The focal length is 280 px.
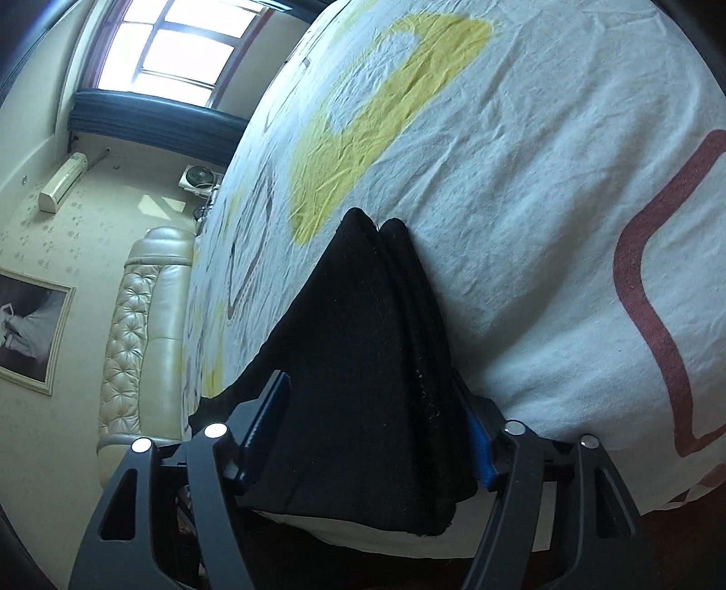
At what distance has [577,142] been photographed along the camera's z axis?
6.1cm

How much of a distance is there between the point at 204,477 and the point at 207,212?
91.69 inches

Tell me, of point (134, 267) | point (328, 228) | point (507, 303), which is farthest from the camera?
point (134, 267)

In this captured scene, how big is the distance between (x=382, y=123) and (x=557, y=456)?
195 mm

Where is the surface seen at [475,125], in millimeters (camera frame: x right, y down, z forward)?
(49, -78, 97)

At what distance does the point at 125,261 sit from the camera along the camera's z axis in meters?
1.63

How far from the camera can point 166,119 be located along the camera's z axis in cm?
177.9

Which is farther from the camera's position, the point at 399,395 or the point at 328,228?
the point at 328,228

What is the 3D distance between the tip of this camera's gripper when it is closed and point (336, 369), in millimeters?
21

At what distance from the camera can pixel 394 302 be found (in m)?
0.12

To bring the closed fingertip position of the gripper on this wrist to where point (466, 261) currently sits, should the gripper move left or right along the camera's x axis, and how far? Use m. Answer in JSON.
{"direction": "right", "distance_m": 0.037}

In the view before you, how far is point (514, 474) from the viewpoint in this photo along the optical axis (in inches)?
2.05

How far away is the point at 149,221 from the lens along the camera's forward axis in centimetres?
192.7

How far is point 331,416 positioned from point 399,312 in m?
0.07

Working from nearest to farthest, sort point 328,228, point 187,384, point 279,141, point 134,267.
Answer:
point 328,228
point 279,141
point 187,384
point 134,267

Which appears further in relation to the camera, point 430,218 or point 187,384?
point 187,384

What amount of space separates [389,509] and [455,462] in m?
0.04

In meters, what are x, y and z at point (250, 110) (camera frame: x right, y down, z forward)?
(-1.179, -2.042, 2.255)

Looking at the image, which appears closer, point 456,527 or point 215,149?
point 456,527

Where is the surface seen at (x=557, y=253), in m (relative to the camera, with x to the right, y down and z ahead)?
(0.059, -0.015, 0.069)

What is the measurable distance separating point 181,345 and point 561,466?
1777 mm

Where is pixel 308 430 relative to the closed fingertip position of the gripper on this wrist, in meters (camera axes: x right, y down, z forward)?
(-0.034, 0.039, 0.026)

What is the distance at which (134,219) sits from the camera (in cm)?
183.7

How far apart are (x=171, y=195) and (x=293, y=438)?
9.882 feet

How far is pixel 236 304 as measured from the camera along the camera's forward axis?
38.2 cm

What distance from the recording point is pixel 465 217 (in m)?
0.10

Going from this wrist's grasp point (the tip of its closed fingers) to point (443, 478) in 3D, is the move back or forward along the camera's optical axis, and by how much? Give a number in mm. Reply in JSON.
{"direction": "back", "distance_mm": 44}
